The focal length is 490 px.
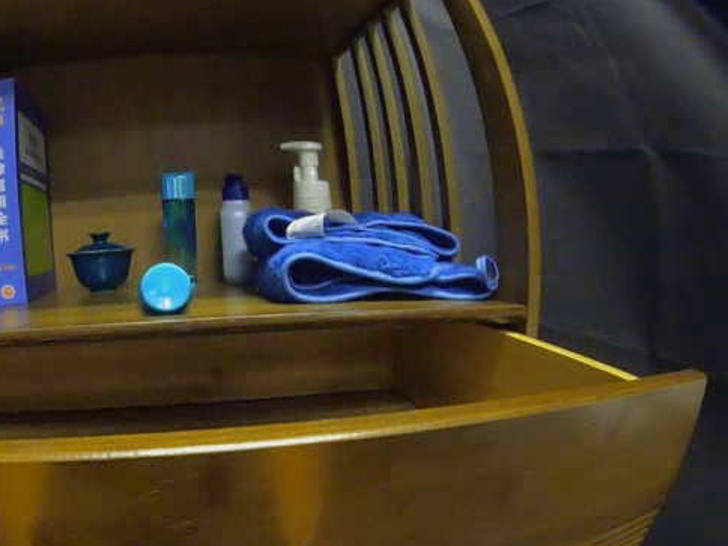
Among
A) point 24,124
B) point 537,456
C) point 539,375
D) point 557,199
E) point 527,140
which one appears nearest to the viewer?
point 537,456

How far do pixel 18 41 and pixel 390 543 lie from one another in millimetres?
648

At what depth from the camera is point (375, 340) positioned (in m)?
0.463

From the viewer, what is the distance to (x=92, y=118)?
21.34 inches

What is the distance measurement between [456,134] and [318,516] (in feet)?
3.346

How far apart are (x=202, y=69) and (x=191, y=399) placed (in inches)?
19.60

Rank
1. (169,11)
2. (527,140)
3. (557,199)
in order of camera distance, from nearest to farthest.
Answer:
(527,140)
(169,11)
(557,199)

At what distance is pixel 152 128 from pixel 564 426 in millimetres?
593

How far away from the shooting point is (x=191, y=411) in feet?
1.232

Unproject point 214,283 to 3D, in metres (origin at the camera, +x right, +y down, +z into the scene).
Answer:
(-0.158, 0.012, 0.508)

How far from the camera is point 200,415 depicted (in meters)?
0.371

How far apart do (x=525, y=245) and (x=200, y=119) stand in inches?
17.77

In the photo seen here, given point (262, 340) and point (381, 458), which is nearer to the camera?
point (381, 458)

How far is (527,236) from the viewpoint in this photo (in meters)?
0.342

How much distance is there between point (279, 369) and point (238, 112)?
0.404m

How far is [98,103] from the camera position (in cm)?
54.5

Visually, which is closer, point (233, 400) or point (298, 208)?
point (233, 400)

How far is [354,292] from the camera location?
1.129 ft

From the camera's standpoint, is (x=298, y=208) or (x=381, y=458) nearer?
(x=381, y=458)

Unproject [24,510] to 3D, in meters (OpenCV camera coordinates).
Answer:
(-0.086, 0.072, 0.092)

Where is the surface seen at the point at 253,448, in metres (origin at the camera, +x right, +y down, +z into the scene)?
(-0.027, 0.052, 0.118)

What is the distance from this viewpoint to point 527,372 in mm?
312

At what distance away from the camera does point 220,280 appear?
0.559m
